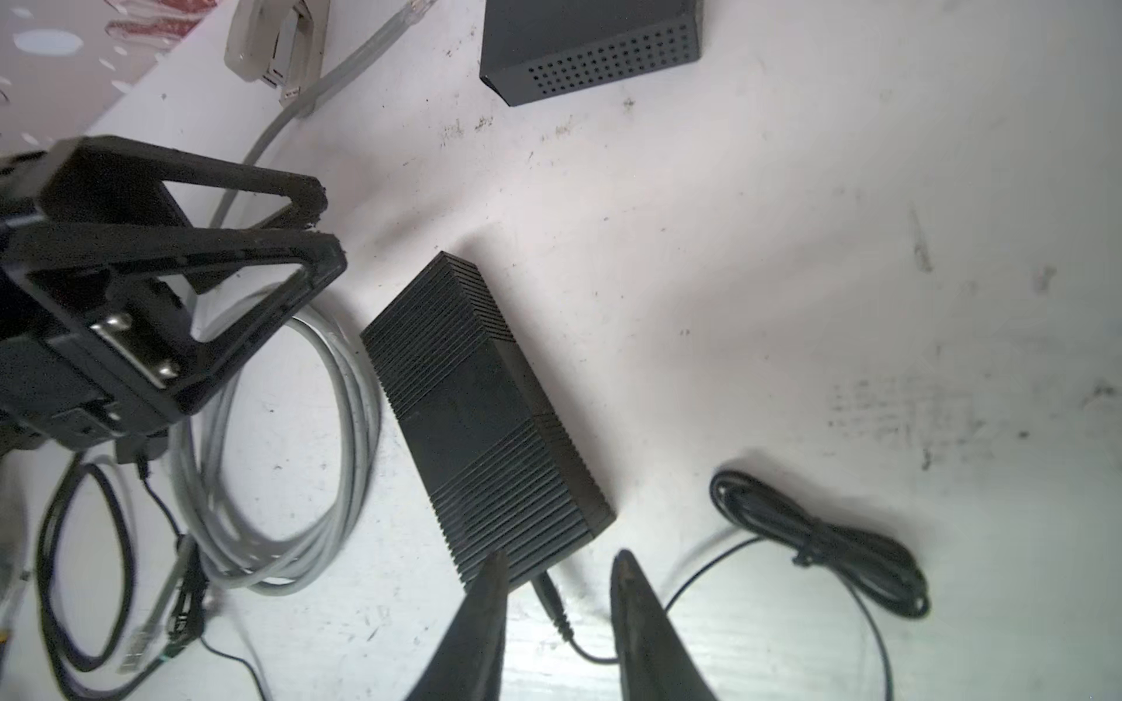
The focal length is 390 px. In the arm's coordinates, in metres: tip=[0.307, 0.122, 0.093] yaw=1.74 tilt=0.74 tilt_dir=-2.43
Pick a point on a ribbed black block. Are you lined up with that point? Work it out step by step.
Ribbed black block: at (516, 498)
Spot straight below the gripper: (637, 498)
Gap right in the picture: about -0.044 m
Gap up in the picture: about 0.000 m
Picture right, in the arm's axes = (cos(yaw), sin(yaw)) = (cos(1.74), sin(1.74)) = (-0.168, 0.986)
Picture up, in the arm's axes = (-sin(yaw), cos(yaw)) = (-0.986, -0.168)
Move = gap right * picture right + gap up * picture up = -0.044 * (-0.168, 0.986) + 0.000 * (-0.986, -0.168) = (0.007, -0.043) m
New position = tip + move = (0.307, 0.122) + (0.007, -0.043) = (0.314, 0.079) m
Distance to move = sqrt(0.007^2 + (-0.043)^2) = 0.044 m
Lined up (within 0.02 m)? 0.044 >= 0.02, so no
